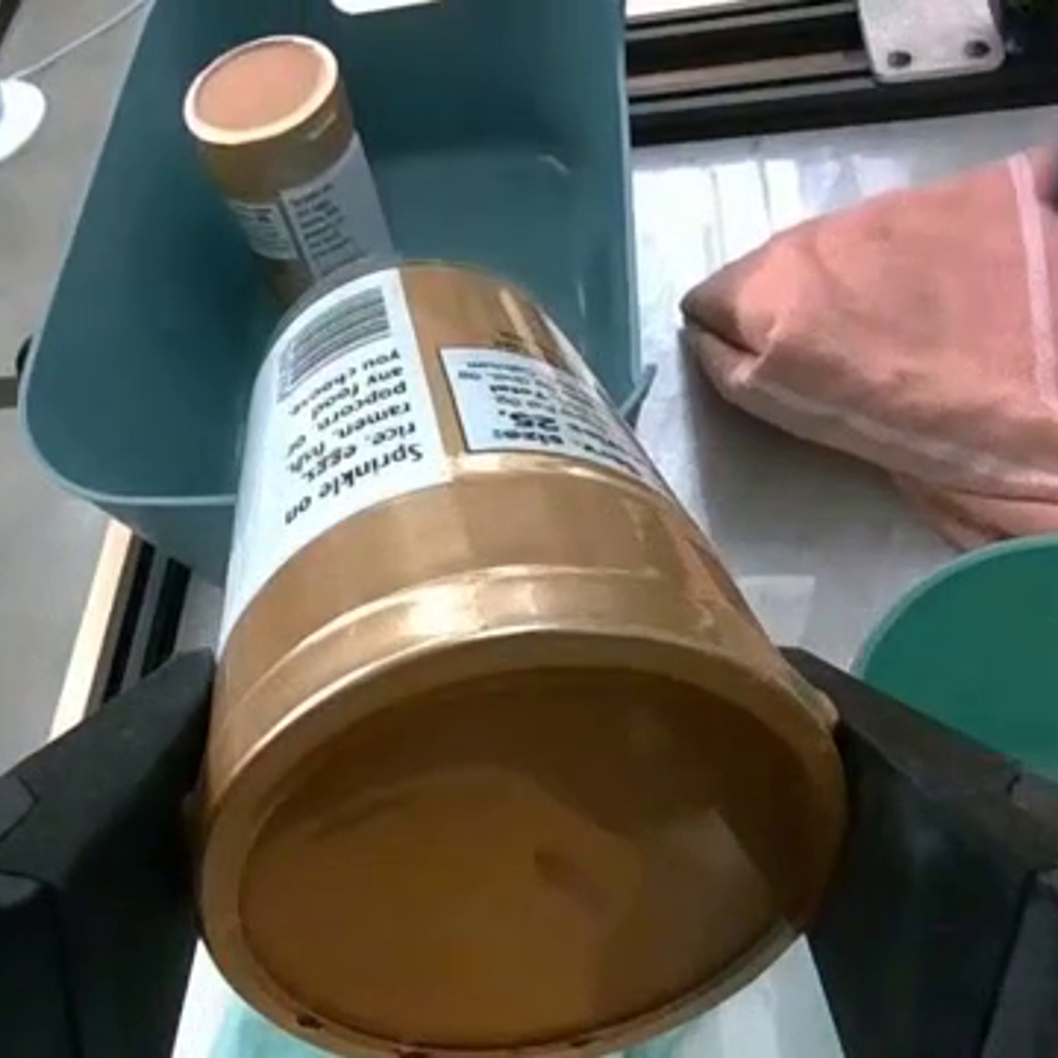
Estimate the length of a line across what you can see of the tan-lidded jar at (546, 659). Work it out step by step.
Physical span ≈ 4.7 cm
Edge pixels: (221, 659), (783, 659)
Apparent span = 783 - 221 = 562 px
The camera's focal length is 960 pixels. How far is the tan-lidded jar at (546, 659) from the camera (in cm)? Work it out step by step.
Depth = focal length * physical span / apparent span = 960 * 4.7 / 562 = 8.0 cm
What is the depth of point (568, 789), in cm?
8.2
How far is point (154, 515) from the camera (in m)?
0.27
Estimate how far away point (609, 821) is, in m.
0.08
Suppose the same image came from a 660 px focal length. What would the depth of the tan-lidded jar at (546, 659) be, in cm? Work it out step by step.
Depth = focal length * physical span / apparent span = 660 * 4.7 / 562 = 5.5 cm
